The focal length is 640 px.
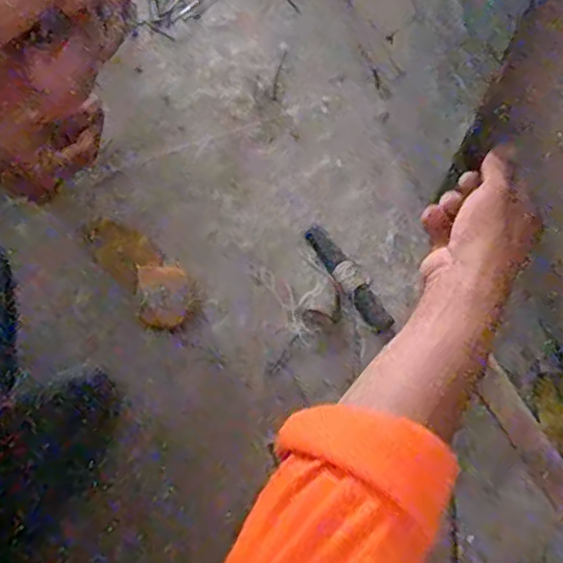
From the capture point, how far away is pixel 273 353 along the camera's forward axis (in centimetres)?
70.7

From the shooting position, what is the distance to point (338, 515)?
0.38m

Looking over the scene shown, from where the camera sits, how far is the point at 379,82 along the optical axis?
75.9cm

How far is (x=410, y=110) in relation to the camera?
751mm

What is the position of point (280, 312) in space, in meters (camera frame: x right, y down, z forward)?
(-0.002, 0.028, 0.716)

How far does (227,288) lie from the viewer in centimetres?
72.7

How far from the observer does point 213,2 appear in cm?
82.4

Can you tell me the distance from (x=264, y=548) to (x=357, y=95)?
53.8cm

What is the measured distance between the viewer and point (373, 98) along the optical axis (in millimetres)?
760

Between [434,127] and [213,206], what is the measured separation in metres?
0.28

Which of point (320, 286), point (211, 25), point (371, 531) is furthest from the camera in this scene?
point (211, 25)

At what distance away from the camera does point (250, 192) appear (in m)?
0.75

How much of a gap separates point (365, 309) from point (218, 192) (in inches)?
8.40

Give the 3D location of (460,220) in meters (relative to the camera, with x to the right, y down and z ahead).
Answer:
(0.131, -0.047, 0.476)

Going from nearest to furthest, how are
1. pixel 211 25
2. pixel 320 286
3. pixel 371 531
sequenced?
pixel 371 531 < pixel 320 286 < pixel 211 25

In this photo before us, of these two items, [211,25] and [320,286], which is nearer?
[320,286]

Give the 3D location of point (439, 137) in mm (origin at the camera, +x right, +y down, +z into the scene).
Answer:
(187, -173, 747)

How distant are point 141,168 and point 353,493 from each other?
489 mm

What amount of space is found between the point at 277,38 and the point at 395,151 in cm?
21.7

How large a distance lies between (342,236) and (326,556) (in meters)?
0.42

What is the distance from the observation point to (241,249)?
2.412ft

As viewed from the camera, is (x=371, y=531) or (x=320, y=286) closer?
(x=371, y=531)
